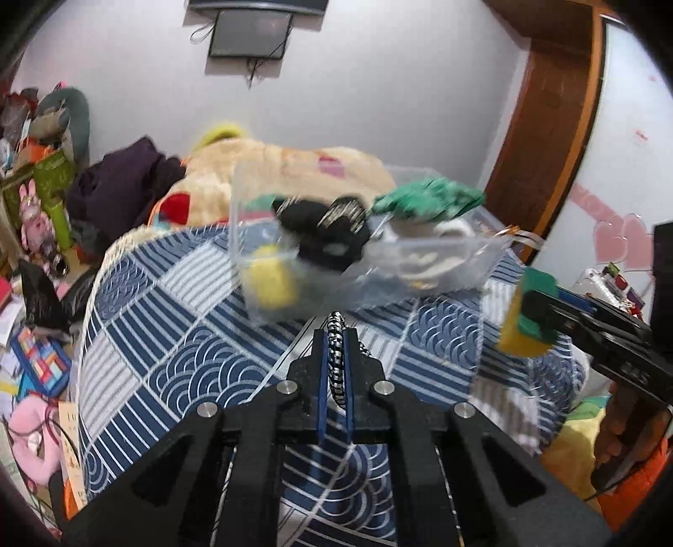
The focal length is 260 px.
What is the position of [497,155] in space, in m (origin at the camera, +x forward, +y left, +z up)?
(1.843, -1.456, 1.062)

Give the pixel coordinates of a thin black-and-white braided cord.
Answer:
(335, 358)

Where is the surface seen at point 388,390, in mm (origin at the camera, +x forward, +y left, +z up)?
(76, -17, -38)

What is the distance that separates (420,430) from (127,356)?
213mm

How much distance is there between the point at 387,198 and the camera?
0.787ft

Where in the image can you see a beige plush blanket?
[295, 168]

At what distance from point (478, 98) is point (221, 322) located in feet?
7.528

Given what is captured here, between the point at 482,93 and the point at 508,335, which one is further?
the point at 482,93

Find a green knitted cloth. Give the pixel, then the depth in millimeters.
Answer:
(425, 202), 215 millimeters

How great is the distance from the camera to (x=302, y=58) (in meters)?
1.057

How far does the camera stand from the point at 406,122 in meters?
1.517

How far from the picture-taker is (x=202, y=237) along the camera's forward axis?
0.270 metres

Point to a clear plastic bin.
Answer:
[442, 269]

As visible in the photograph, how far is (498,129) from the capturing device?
5.713 feet

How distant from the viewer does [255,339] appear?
187 millimetres

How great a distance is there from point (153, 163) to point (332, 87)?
1.187m

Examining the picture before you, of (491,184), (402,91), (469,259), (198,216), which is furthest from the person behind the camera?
(491,184)

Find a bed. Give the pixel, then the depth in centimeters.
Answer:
(177, 337), 17.3 centimeters

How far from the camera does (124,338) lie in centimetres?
15.9

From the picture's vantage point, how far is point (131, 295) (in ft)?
0.627

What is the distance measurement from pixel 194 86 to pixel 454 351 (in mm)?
1567

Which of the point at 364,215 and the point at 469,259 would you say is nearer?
the point at 364,215
